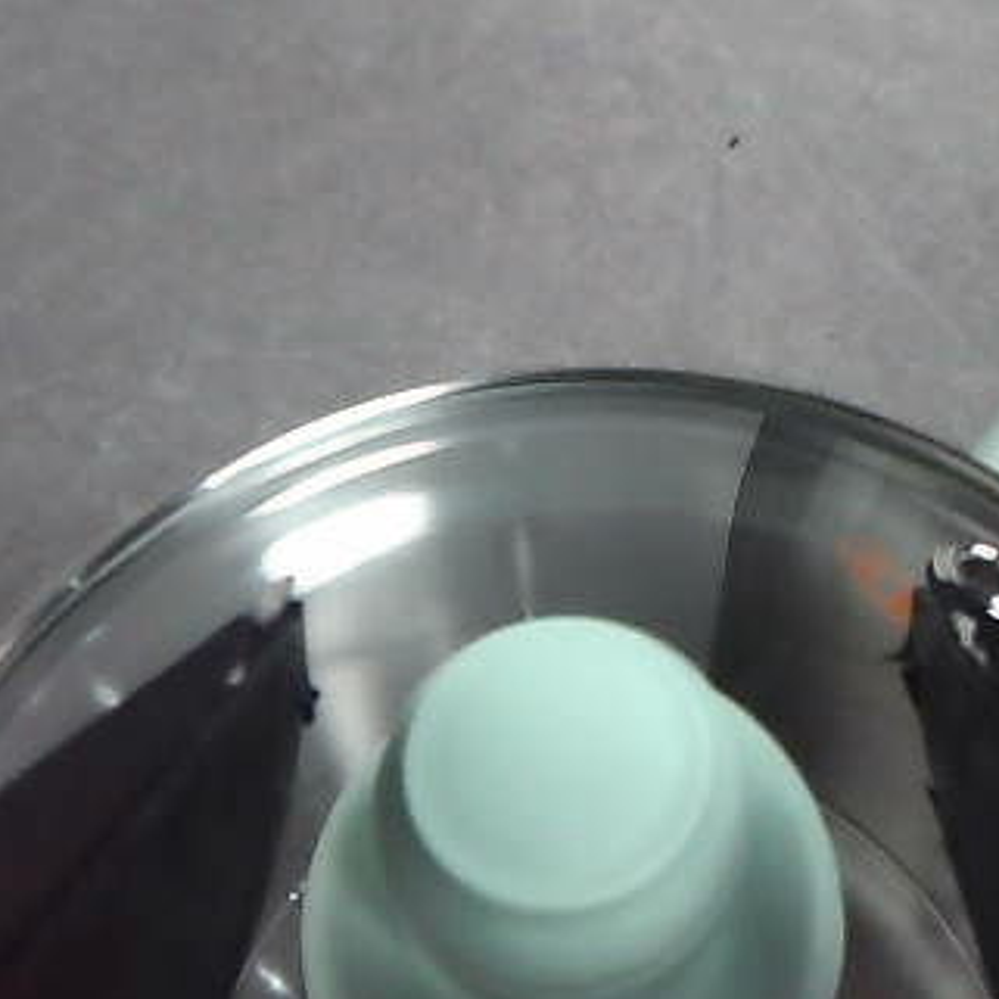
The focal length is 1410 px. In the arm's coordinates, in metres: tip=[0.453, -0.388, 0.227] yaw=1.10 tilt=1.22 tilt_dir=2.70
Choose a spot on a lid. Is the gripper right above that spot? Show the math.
Lid: pixel (754, 524)
Spot straight below the gripper: (619, 634)
Gap right in the image ≈ 0.014 m
Gap up in the image ≈ 0.054 m
Image right, in the arm's axes = (cos(yaw), sin(yaw)) = (cos(1.10), sin(1.10)) = (0.454, 0.891)
Image up, in the arm's axes = (-sin(yaw), cos(yaw)) = (-0.891, 0.454)
Move = gap right * image right + gap up * image up = 0.014 * (0.454, 0.891) + 0.054 * (-0.891, 0.454) = (-0.042, 0.037) m
New position = tip + move = (0.453, -0.388) + (-0.042, 0.037) = (0.411, -0.351) m
Length of the move = sqrt((-0.042)^2 + 0.037^2) = 0.056 m
Lined up (within 0.02 m)? 0.056 >= 0.02, so no
